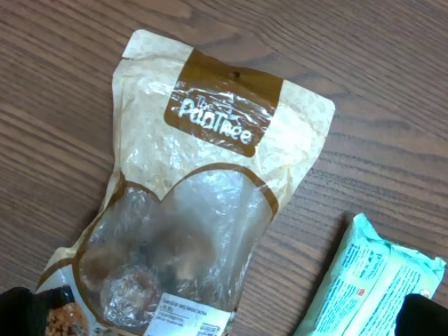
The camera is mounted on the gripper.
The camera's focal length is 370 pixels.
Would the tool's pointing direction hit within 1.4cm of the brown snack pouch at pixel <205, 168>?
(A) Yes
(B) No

(B)

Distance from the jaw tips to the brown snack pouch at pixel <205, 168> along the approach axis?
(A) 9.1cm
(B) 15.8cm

(B)

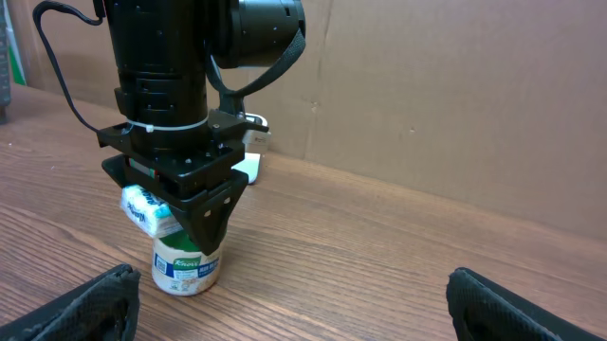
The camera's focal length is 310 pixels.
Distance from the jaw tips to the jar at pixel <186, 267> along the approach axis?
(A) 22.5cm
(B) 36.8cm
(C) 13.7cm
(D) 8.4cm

(C)

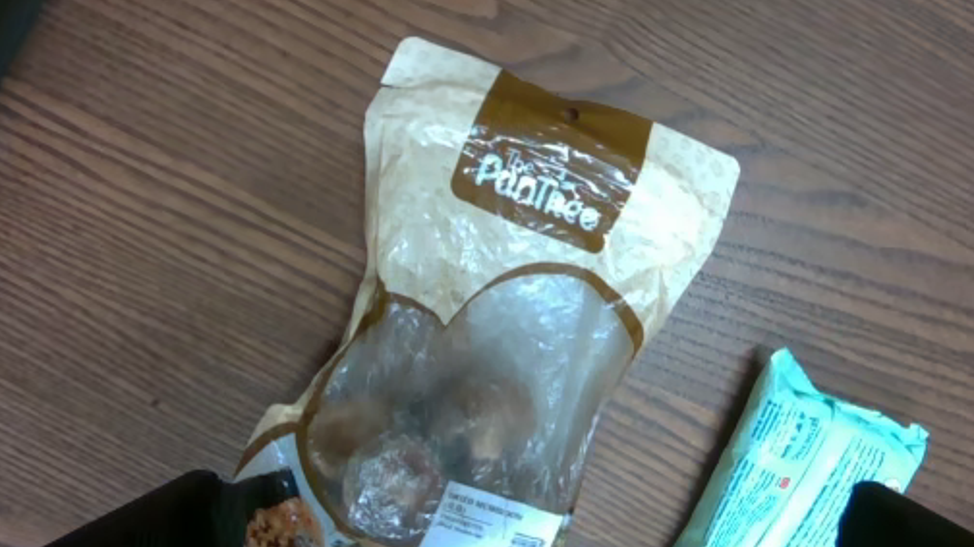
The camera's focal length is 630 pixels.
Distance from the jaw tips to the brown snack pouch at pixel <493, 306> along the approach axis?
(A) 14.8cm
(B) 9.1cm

(A)

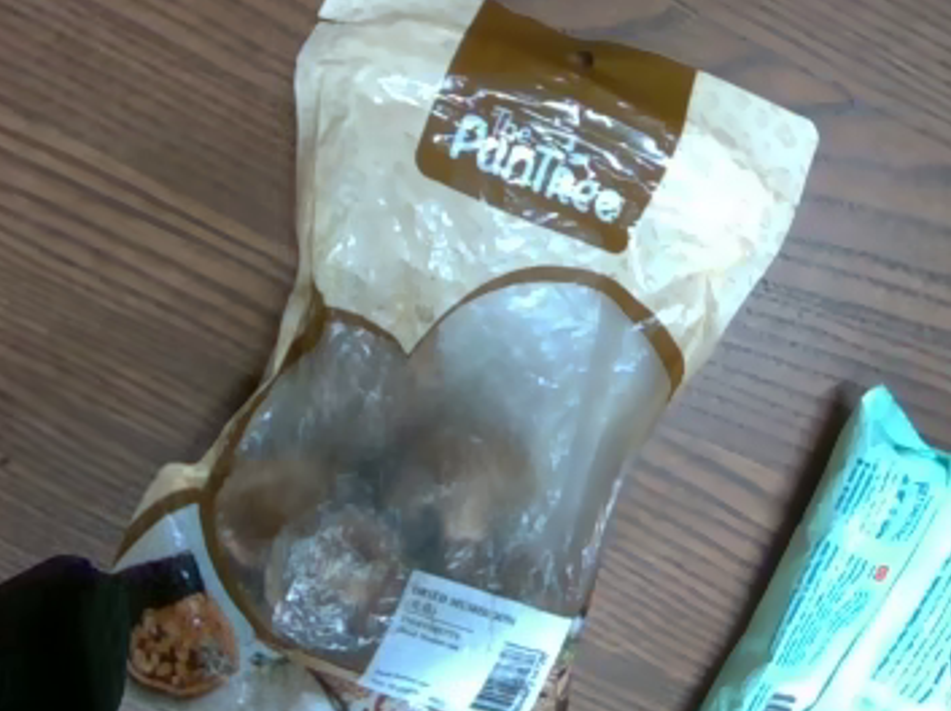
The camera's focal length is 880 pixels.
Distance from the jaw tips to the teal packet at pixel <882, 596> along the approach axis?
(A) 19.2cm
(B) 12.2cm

(B)

